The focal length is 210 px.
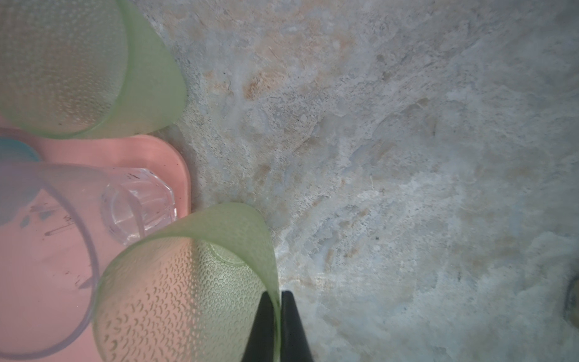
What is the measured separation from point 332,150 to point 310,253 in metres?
0.08

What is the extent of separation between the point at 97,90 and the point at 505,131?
266 mm

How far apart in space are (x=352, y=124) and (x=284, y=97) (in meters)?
0.06

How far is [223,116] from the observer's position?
16.6cm

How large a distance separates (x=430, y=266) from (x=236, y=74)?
0.720ft

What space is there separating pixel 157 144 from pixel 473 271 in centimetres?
27.9

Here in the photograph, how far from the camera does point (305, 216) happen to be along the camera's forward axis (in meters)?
0.18

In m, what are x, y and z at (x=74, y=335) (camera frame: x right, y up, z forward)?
(-0.095, -0.064, 0.086)

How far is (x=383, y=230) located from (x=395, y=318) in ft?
0.26

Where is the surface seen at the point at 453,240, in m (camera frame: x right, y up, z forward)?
(0.137, -0.047, 0.186)

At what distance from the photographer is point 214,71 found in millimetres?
162

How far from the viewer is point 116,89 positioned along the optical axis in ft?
0.28

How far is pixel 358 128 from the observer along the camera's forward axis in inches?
6.75

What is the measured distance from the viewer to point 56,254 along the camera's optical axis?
124 mm

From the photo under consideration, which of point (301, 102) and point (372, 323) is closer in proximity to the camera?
point (301, 102)

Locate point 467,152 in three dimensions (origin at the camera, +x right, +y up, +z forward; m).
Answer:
(0.140, 0.021, 0.177)

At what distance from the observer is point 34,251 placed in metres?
0.12

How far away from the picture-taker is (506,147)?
177 millimetres

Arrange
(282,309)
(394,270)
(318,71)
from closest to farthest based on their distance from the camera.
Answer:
(282,309) < (318,71) < (394,270)

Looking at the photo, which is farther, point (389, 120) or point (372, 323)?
point (372, 323)

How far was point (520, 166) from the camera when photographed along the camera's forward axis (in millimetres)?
180

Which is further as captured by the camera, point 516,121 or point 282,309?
point 516,121

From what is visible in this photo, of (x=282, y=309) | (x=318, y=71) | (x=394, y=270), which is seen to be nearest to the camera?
(x=282, y=309)
